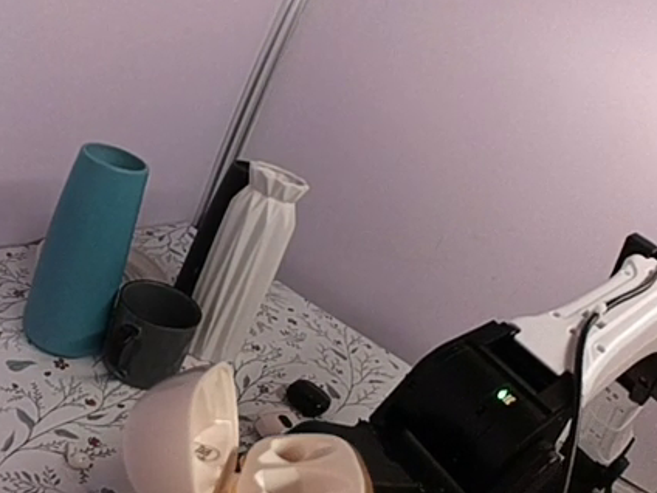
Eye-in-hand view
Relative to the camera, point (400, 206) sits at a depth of 89.3 cm.
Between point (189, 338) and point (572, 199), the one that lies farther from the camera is point (572, 199).
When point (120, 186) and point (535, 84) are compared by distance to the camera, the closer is point (120, 186).
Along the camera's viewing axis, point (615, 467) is 55.2 cm out.
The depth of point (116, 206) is 45.6 cm.
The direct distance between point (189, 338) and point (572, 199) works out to 61.0 cm.
